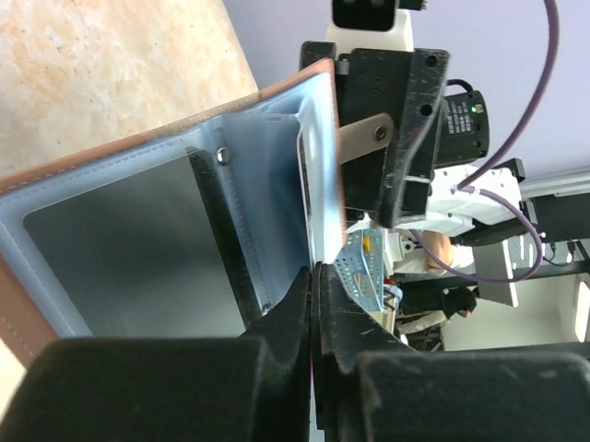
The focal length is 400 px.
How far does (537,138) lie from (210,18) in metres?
0.602

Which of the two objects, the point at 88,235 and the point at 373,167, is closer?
the point at 88,235

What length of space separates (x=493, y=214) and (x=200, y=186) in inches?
17.85

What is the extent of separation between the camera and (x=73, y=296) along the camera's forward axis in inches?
4.77

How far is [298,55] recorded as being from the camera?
684 mm

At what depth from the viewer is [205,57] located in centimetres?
52.3

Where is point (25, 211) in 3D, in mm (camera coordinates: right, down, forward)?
(-72, -3, 110)

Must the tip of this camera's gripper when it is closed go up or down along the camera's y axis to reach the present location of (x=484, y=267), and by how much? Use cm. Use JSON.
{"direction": "down", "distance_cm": 10.9}

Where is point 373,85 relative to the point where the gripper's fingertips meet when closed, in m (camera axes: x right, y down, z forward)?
(0.039, -0.102, 0.091)

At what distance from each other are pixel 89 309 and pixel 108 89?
0.928ft

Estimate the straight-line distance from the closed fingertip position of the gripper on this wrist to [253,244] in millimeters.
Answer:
28

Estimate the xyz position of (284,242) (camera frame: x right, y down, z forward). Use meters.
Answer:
(-0.004, 0.008, 0.156)

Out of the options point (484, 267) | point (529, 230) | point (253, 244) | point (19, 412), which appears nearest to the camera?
point (19, 412)

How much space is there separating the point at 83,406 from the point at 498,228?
1.860 ft

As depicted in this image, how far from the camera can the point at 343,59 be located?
248 millimetres

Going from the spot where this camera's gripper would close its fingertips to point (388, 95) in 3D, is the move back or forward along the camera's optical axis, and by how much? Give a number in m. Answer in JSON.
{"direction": "forward", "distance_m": 0.089}

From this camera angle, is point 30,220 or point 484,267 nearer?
point 30,220

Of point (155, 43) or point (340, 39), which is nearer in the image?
point (340, 39)

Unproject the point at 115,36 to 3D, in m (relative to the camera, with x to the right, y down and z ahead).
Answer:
(-0.162, -0.168, 0.370)

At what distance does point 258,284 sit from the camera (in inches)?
6.36

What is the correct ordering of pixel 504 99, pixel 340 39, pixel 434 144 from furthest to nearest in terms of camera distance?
1. pixel 504 99
2. pixel 340 39
3. pixel 434 144

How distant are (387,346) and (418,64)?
0.191 m

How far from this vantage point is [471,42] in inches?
24.44

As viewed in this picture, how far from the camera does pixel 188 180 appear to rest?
5.31 inches

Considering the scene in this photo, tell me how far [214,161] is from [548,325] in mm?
5310

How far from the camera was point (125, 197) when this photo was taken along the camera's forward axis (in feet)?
0.410

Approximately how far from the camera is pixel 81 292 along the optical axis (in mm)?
122
